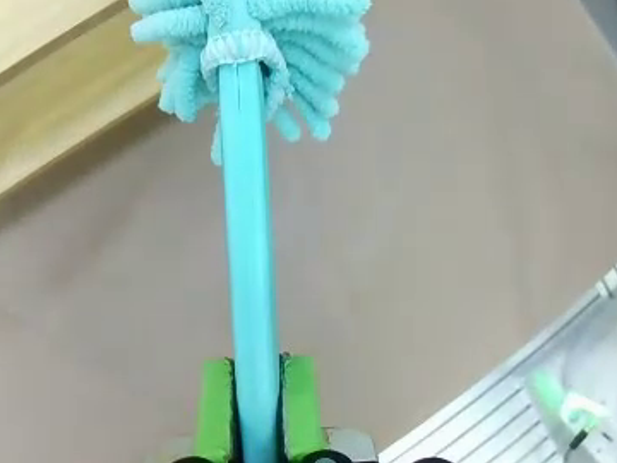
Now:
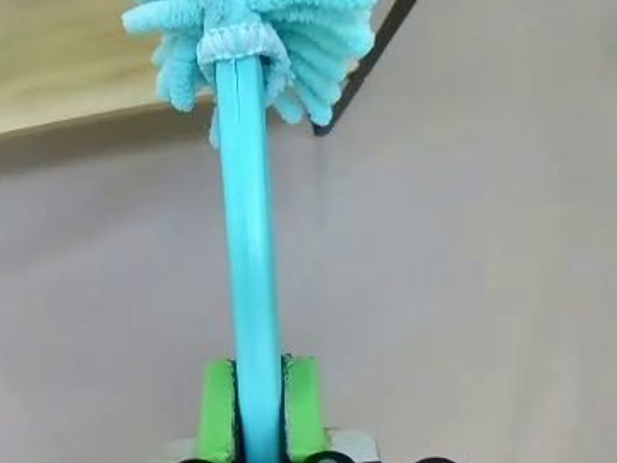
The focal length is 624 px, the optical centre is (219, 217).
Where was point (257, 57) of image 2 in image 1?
moved
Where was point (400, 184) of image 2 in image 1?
[345, 92]
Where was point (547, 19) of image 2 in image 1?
out of view
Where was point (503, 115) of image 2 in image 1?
[404, 7]
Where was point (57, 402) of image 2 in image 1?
[148, 374]
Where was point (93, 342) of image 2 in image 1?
[158, 313]
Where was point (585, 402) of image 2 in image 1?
[563, 206]
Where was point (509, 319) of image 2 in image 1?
[474, 164]
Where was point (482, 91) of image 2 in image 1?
out of view
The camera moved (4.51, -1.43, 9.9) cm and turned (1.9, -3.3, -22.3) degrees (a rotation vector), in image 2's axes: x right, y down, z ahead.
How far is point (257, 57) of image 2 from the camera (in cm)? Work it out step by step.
In image 1: it moved, so can't triangulate
Depth by eye ≈ 12.6 cm
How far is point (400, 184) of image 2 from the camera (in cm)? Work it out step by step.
In image 1: (345, 92)
Lens distortion: small
Corrected for the turn = (345, 92) rotated by (-1.9, 3.3, 22.3) degrees = (416, 176)
Parallax in x = 416 - 400 = 16 px
Pixels from centre = 416 - 219 = 197 px
Depth = (focal length · move right - pixels from centre · move ahead) / parallax = (624 · 4.51 - 197 · 9.9) / 16 = (2814.24 - 1950.3) / 16 = 863.94 / 16 = 54.0 cm
